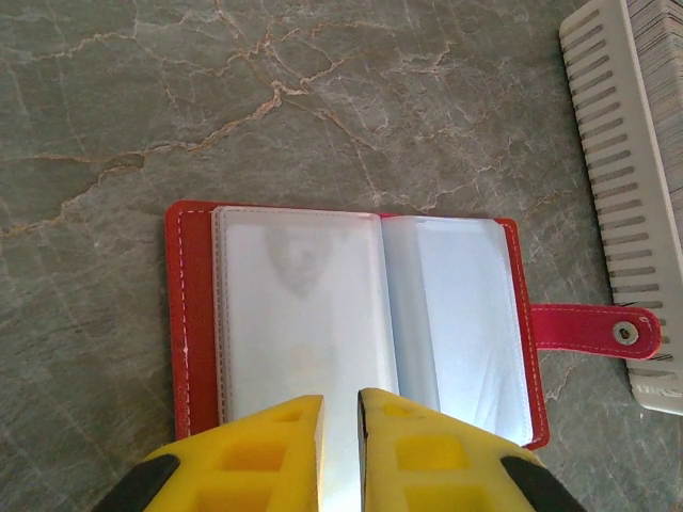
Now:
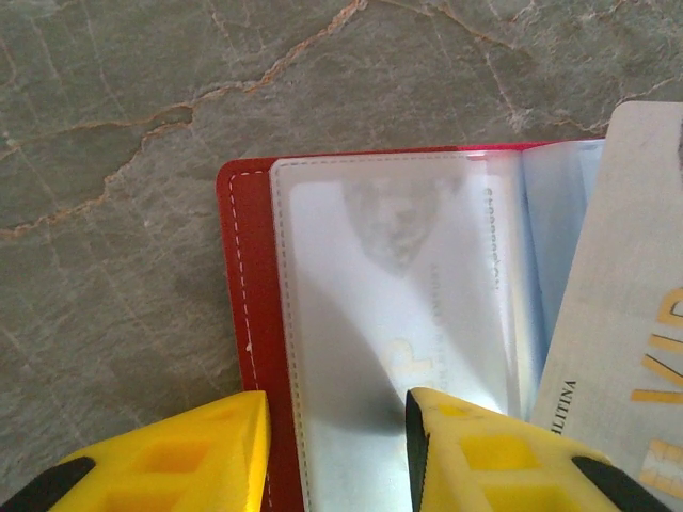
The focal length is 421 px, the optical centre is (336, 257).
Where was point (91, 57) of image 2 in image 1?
[60, 102]
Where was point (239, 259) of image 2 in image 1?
[182, 278]
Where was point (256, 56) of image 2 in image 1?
[198, 125]
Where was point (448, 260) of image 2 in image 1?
[334, 289]
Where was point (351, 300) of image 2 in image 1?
[266, 314]
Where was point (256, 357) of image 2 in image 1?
[189, 360]
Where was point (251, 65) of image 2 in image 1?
[194, 132]
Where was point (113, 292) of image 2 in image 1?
[59, 301]
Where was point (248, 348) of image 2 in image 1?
[183, 351]
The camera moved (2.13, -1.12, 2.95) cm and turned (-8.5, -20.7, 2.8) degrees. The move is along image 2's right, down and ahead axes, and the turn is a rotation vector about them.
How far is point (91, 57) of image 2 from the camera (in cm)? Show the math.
Same point in image 1: (60, 102)
Lens distortion: small
Without the rotation = (60, 102) rotated by (8.5, 20.7, -2.8) degrees = (225, 66)
Shift in x = 225 − 91 = 134 px
Pixels from centre = 225 − 336 = -111 px
Depth = (focal length × move right − pixels from centre × move ahead) / shift = (421 × 2.13 − (-111) × 2.95) / 134 = (896.73 − (-327.45)) / 134 = 1224.18 / 134 = 9.1 cm
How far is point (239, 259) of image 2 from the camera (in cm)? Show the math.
Same point in image 1: (182, 278)
Lens distortion: small
Without the rotation = (182, 278) rotated by (8.5, 20.7, -2.8) degrees = (340, 219)
Shift in x = 340 − 239 = 101 px
Pixels from centre = 340 − 336 = 4 px
Depth = (focal length × move right − pixels from centre × move ahead) / shift = (421 × 2.13 − 4 × 2.95) / 101 = (896.73 − 11.8) / 101 = 884.93 / 101 = 8.8 cm
